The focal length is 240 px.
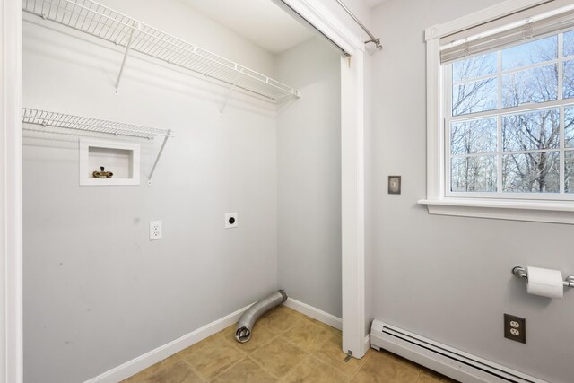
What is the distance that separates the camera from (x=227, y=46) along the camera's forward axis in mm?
2016

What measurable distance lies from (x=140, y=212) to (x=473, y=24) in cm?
234

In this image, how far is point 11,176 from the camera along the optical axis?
0.55 metres

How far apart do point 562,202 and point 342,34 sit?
1.51m

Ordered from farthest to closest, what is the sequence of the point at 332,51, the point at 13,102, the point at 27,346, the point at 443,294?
the point at 332,51, the point at 443,294, the point at 27,346, the point at 13,102

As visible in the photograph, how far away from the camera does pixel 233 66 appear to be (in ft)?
6.57

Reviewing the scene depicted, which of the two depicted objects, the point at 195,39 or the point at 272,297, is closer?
the point at 195,39

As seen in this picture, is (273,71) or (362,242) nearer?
(362,242)

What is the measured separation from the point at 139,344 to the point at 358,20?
2.54 meters

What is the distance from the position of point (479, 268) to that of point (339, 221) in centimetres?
95

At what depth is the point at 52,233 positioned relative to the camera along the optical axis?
126 cm

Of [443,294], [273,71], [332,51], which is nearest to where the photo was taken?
[443,294]

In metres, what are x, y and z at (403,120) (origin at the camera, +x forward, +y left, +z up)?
(1.69, -0.81, 0.49)

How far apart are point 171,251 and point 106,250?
1.27 feet

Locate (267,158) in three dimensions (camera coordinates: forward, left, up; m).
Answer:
(2.38, 0.19, 0.33)

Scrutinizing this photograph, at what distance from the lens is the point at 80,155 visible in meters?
1.34

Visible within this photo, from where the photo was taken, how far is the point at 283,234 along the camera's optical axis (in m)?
2.44

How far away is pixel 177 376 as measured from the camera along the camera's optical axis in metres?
1.53

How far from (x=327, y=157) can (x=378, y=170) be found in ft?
1.51

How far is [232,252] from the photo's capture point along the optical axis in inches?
82.8

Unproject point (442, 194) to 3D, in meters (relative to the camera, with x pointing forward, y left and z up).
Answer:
(1.59, -1.02, -0.02)

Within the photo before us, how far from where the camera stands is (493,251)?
1405 millimetres

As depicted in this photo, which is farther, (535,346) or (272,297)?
(272,297)
